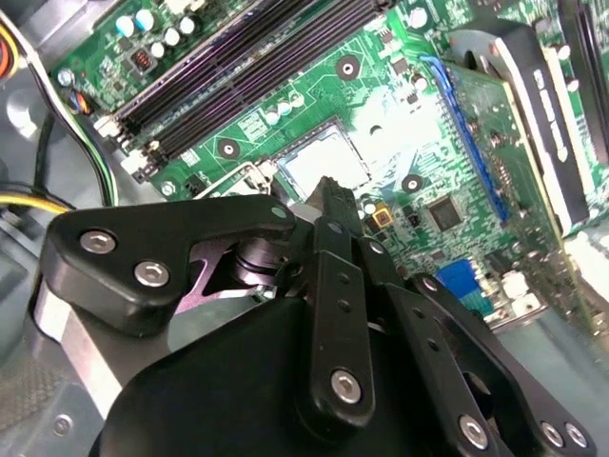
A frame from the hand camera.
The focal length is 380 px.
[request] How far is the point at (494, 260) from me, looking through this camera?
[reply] 24.0cm
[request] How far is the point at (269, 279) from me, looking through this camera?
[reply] 11.4cm
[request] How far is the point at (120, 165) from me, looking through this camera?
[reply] 21.6cm
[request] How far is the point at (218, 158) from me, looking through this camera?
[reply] 20.8cm
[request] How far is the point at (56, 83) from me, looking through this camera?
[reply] 18.3cm
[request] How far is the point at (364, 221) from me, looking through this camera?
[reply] 22.9cm
